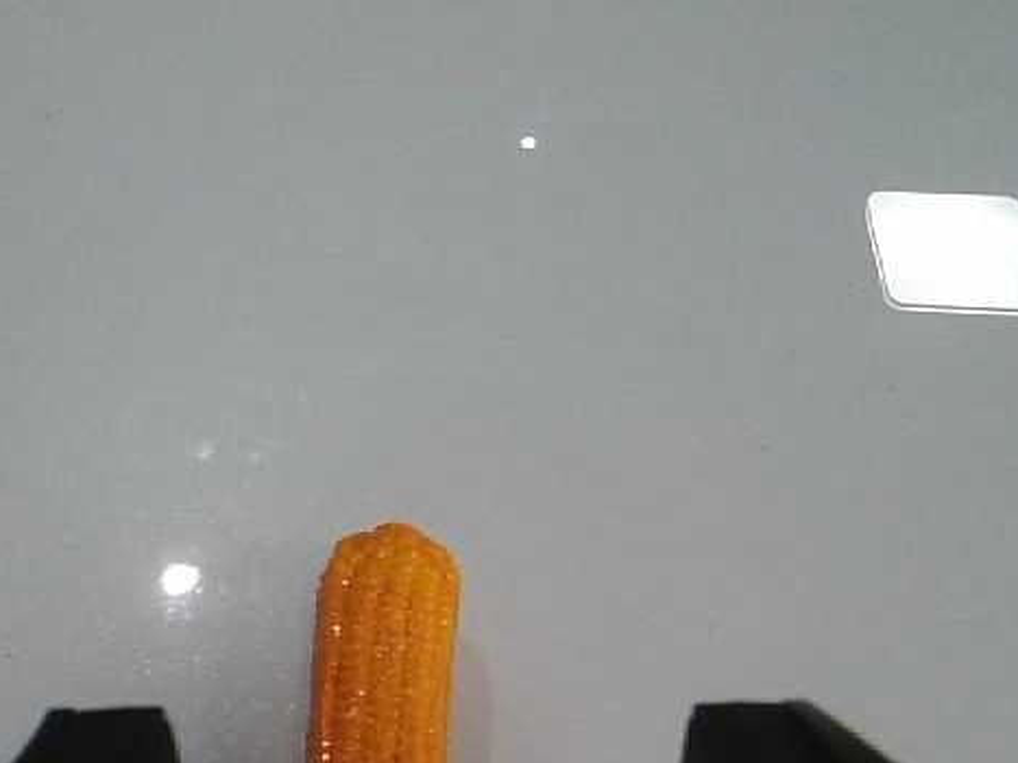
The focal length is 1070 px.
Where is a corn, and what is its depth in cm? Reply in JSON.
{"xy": [391, 589], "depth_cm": 32.9}
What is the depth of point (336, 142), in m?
0.522
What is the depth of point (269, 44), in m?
0.567
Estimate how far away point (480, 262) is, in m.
0.473
